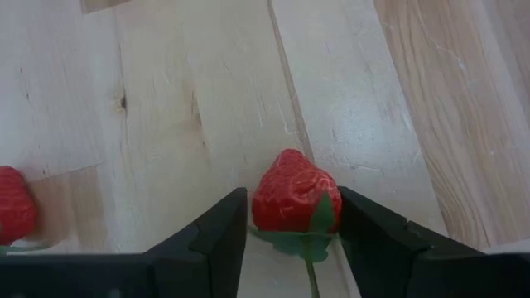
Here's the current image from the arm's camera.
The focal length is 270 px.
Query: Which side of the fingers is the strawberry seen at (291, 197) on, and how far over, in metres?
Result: The sideways correction needed to align the end effector with the strawberry is 0.003 m left.
